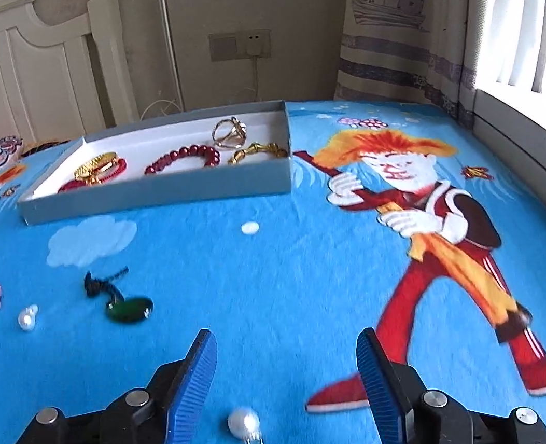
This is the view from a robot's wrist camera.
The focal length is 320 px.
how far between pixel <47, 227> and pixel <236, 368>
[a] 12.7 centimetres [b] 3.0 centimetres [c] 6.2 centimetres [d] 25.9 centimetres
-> d
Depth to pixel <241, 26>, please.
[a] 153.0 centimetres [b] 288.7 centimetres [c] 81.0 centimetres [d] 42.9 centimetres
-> c
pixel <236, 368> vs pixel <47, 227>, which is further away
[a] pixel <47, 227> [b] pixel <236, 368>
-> a
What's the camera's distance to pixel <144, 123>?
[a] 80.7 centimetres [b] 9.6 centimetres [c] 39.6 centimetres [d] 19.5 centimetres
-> c
